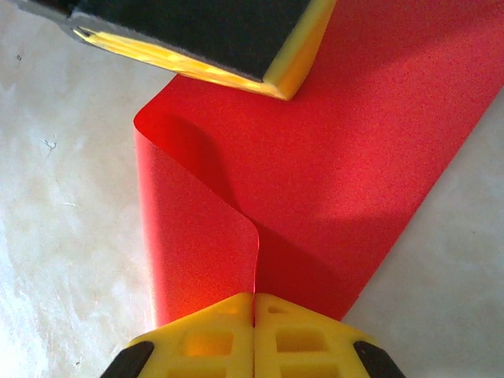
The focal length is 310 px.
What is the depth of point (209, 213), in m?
0.11
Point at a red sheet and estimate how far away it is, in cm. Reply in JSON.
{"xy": [320, 176], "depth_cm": 9.9}
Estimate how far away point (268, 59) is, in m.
0.07
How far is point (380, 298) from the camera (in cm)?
9.0
